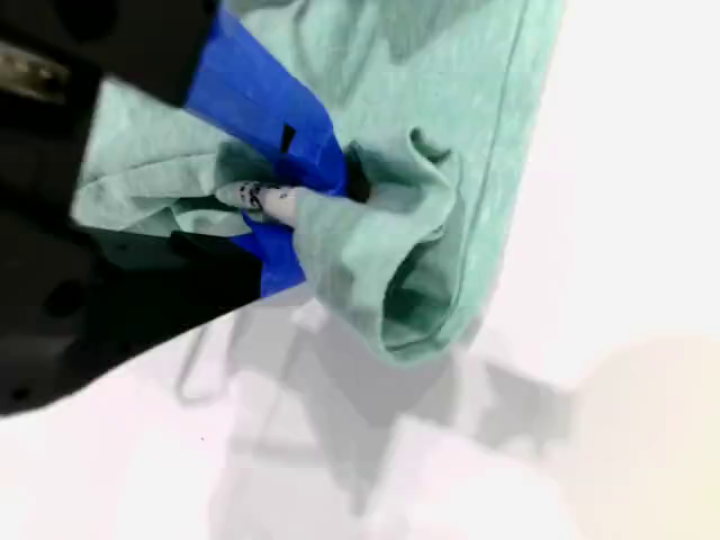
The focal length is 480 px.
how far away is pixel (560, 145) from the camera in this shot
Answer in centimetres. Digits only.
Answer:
12.3
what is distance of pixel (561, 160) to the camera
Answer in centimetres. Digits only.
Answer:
12.3
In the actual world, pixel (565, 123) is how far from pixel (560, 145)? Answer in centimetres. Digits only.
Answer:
0.6
